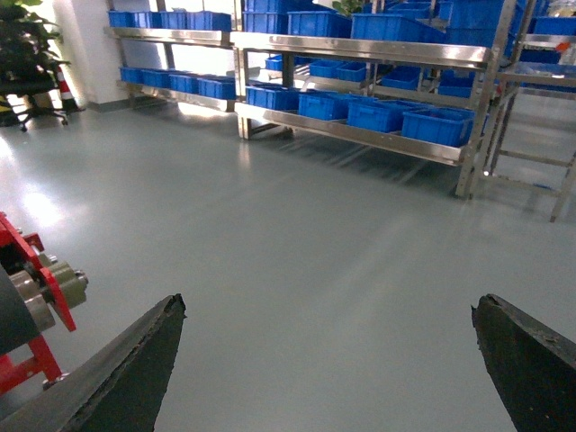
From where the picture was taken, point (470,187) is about 93 inches away.
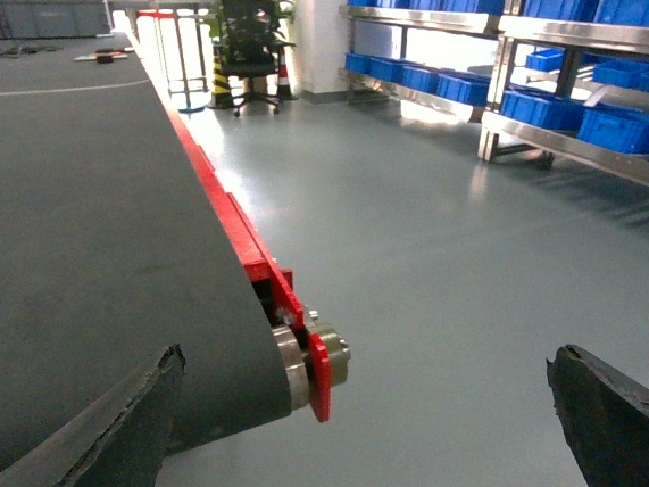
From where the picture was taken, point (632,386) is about 3 inches away.
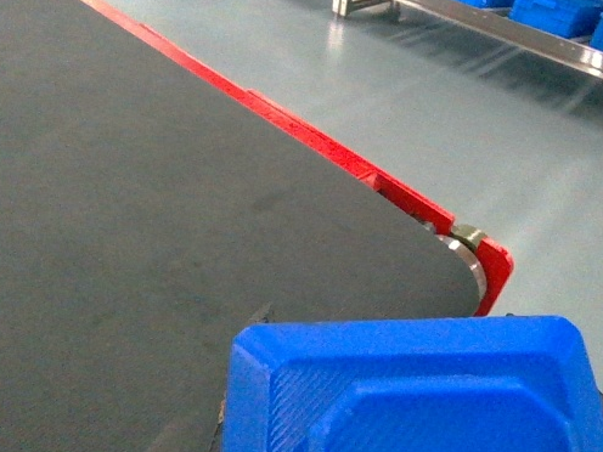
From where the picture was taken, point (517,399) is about 2 inches away.
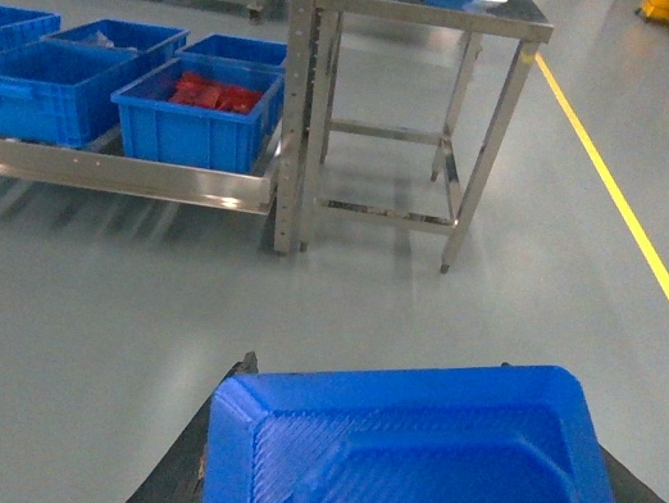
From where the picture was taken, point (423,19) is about 47 inches away.
